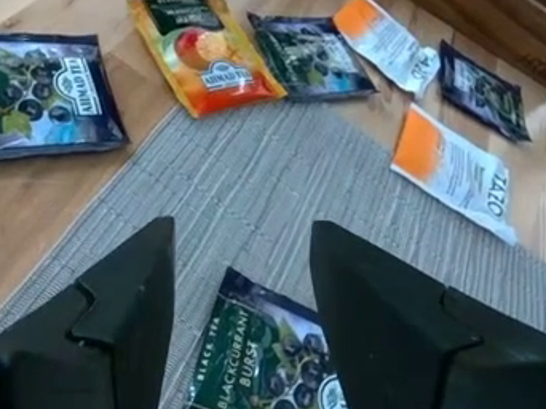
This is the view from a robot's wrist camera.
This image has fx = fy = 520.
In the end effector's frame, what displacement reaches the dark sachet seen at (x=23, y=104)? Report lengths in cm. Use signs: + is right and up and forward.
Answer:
[-8.5, +0.3, +10.8]
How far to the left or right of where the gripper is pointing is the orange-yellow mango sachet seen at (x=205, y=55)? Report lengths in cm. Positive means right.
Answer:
-1.1
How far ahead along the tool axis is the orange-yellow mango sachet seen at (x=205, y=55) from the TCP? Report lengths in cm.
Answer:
17.9
